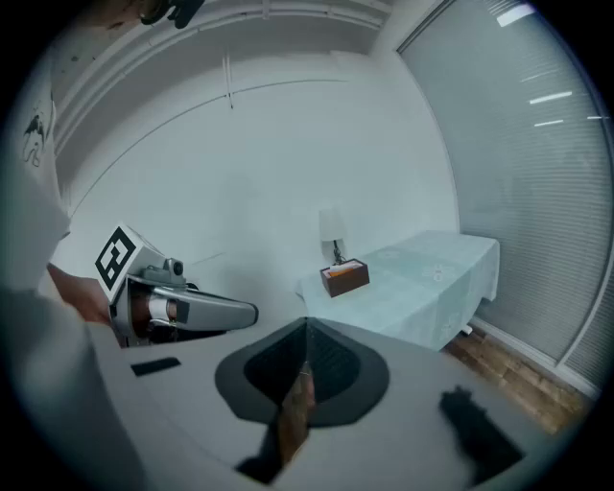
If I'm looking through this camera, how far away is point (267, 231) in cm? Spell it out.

Eighty-five centimetres

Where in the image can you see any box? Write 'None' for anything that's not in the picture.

(344, 275)

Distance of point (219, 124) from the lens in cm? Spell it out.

Seventy-one centimetres

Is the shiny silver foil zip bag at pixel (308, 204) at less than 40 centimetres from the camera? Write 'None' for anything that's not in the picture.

None

